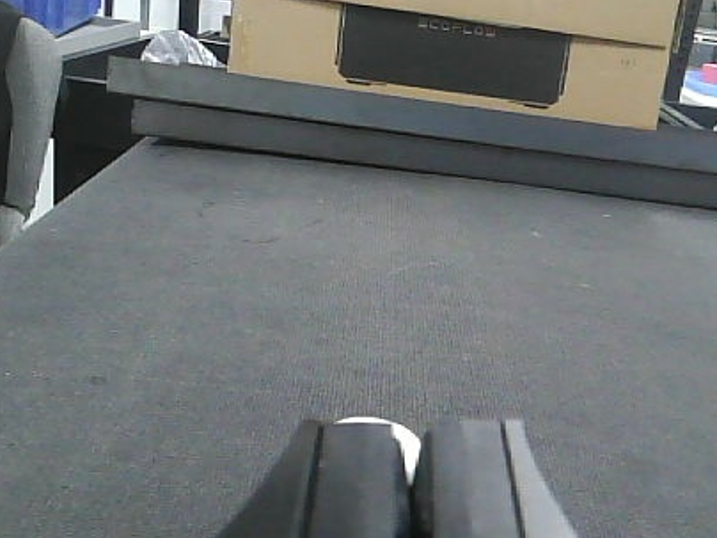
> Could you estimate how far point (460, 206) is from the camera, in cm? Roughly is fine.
83 cm
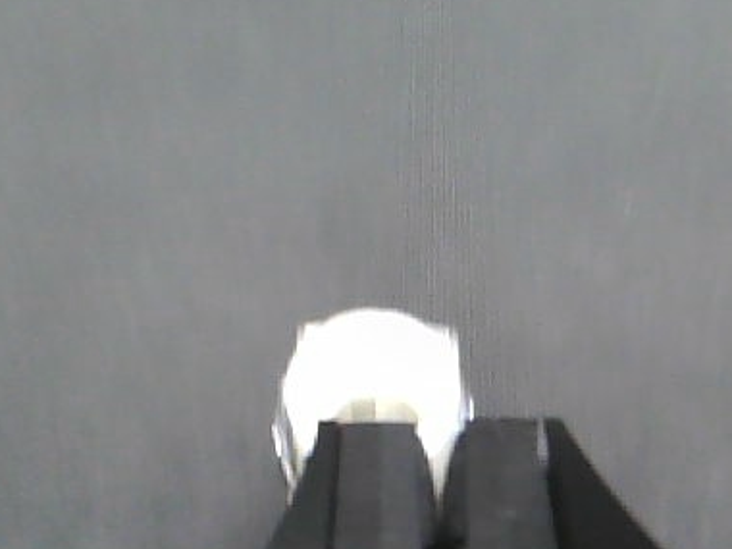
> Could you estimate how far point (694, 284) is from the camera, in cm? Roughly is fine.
35 cm
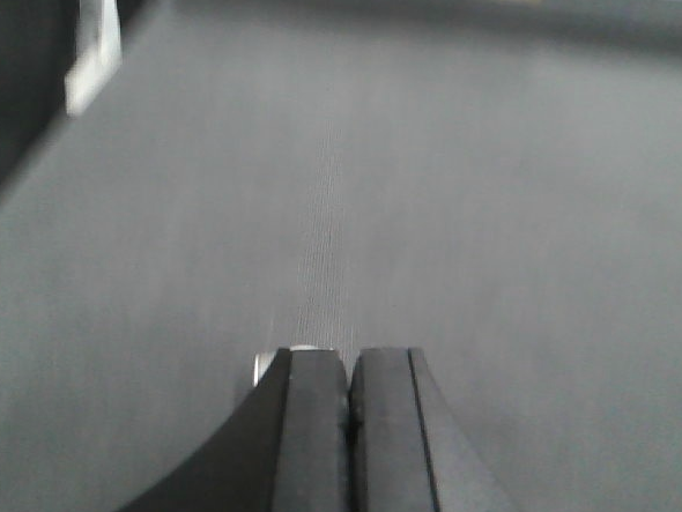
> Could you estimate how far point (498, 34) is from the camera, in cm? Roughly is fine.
83 cm
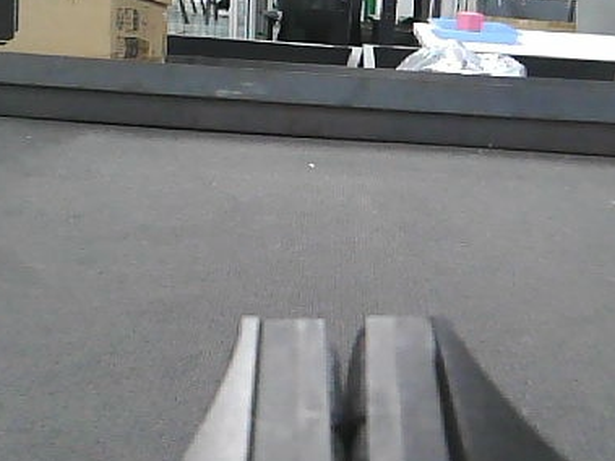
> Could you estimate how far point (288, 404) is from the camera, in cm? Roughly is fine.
10 cm
